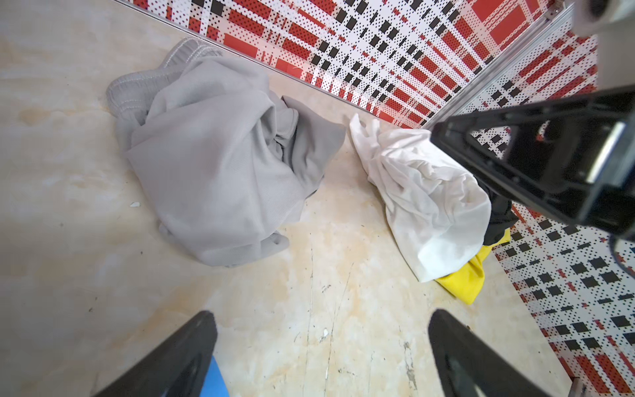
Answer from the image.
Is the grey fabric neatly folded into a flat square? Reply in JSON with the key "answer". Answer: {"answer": "no"}
Let me know the depth of the spot at pixel [418, 225]. I need it in inches. Answer: 14.7 inches
Is the cloth at [220, 161] out past 20 inches from the camera? Answer: no
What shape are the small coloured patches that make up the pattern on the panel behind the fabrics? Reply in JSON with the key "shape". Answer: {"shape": "square"}
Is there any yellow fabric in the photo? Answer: Yes, there is.
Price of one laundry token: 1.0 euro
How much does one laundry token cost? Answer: One laundry token costs 1.0 euro.
How far away from the viewer does the spot at pixel [238, 15] sit? I need it in inches. Answer: 16.9 inches
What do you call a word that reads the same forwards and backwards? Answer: A palindrome
